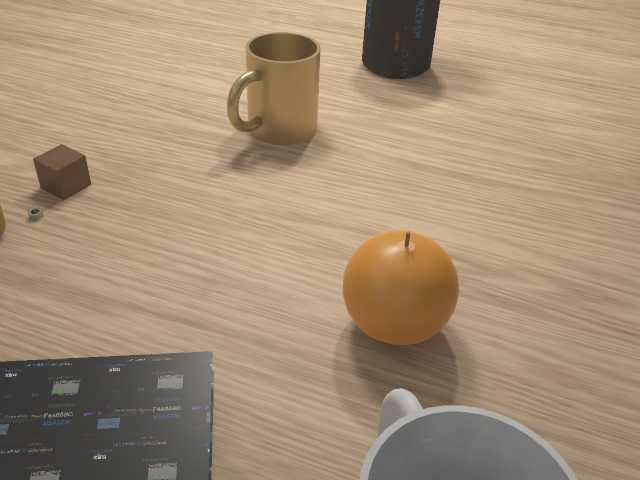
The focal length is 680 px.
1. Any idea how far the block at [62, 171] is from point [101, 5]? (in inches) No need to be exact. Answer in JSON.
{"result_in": 17}
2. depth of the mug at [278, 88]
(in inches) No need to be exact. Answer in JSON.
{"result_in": 23}
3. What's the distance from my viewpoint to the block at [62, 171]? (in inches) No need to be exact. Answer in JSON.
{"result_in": 21}
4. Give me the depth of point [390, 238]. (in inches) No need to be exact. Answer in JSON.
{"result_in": 17}
